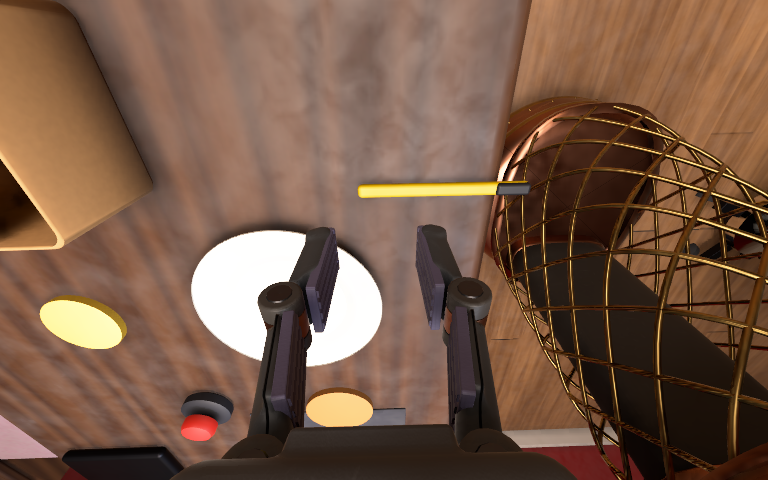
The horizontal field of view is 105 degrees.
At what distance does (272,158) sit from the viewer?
24.3cm

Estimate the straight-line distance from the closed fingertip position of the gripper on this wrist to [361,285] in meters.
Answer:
0.17

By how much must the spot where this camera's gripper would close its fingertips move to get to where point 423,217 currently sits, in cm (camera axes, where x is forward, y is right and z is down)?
(14.0, 4.0, -3.2)

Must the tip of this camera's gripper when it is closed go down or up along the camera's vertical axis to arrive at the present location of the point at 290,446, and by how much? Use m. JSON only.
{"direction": "down", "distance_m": 0.027}

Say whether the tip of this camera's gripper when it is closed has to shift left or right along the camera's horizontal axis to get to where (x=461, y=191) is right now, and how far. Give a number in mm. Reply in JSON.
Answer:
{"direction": "right", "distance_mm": 70}

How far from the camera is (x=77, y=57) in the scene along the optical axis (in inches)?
7.44

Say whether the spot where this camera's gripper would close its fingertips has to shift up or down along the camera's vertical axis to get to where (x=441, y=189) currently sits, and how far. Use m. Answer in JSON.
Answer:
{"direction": "up", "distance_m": 0.054}

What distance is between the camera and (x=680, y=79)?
88.3cm

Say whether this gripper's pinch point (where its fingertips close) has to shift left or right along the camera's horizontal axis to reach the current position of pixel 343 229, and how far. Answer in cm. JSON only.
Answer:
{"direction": "left", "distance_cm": 3.5}

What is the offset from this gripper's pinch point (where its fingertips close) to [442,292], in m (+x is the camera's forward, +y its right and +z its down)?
(-0.029, 0.025, 0.008)

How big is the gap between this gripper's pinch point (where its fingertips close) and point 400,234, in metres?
0.15

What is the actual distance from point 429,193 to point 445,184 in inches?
0.61

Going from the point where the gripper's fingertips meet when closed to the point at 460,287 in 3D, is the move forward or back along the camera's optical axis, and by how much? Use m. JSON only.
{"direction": "back", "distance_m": 0.035}

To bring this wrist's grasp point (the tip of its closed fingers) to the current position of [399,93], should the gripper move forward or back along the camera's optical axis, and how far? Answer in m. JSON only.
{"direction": "forward", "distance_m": 0.084}

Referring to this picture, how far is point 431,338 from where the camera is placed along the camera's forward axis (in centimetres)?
36.9

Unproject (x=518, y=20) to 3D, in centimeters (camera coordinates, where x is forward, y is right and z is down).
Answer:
(19.8, 9.1, -14.8)

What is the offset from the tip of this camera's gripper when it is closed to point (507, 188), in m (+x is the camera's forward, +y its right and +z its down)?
(0.116, 0.109, -0.055)

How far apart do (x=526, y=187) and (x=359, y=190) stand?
5.63 inches

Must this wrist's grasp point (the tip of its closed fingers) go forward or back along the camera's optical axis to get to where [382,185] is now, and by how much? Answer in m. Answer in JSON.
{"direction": "forward", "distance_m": 0.116}
